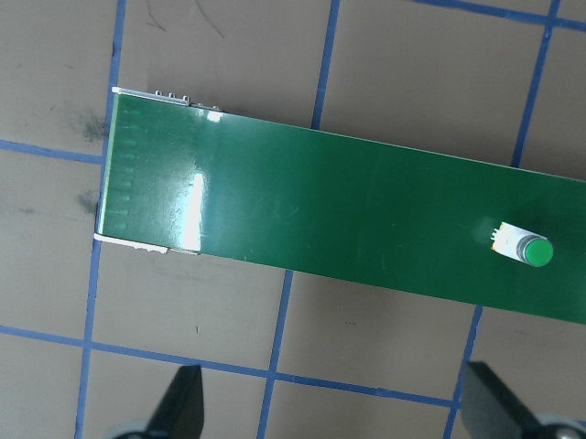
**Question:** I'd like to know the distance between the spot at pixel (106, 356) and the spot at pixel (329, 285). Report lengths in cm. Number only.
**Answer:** 30.1

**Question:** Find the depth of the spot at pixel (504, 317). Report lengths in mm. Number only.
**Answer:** 528

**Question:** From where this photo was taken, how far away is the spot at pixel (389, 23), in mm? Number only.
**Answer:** 482

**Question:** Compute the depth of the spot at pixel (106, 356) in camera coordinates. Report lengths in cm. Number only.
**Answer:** 54.5

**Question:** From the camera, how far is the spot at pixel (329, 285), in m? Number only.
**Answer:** 0.526

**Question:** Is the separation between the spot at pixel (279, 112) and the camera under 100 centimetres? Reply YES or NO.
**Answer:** YES

